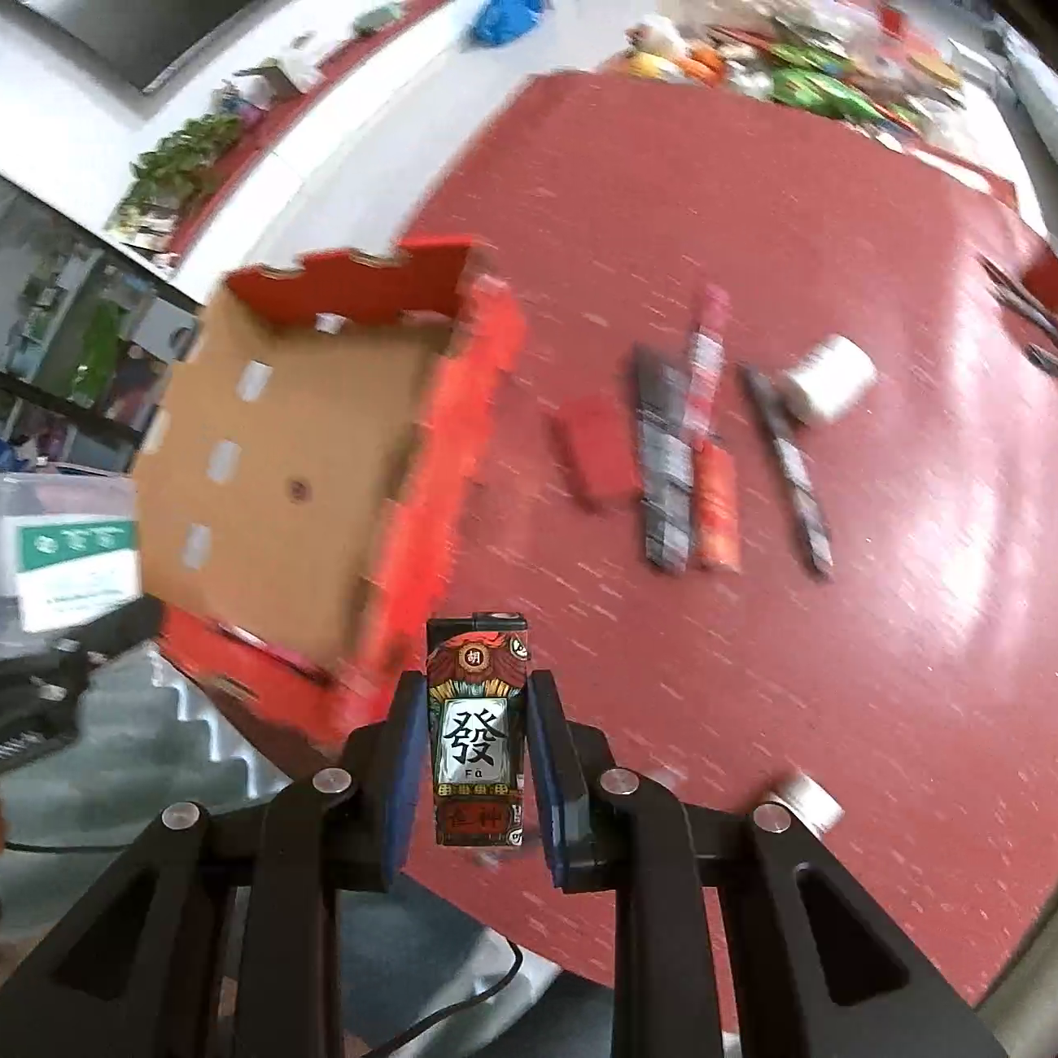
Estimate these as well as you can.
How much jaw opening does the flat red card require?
1.8 in
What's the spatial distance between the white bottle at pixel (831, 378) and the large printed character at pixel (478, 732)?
10.6 in
